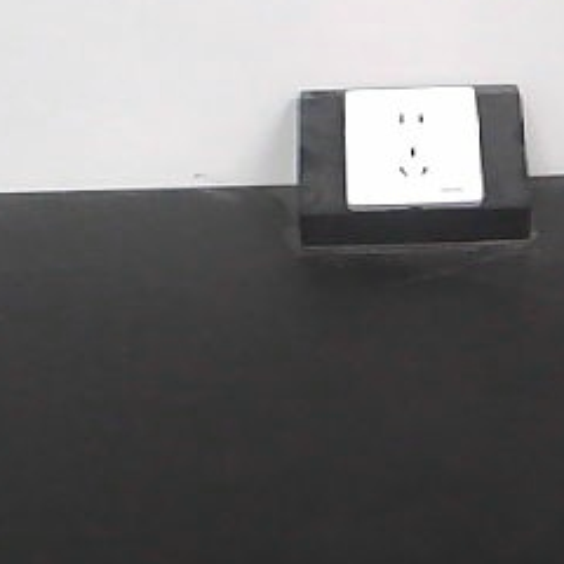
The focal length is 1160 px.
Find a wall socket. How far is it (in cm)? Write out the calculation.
Pixel: (410, 137)
Endpoints: (346, 150), (480, 145)
Size in the image = sqrt((480 - 346)^2 + (150 - 145)^2) = 134 px
True size ≈ 8.5 cm
Distance from the camera = focal length * true size / size in the image = 1160 * 8.5 / 134 = 73.6 cm
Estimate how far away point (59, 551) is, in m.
0.52
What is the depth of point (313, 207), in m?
0.73
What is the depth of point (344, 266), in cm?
71.5
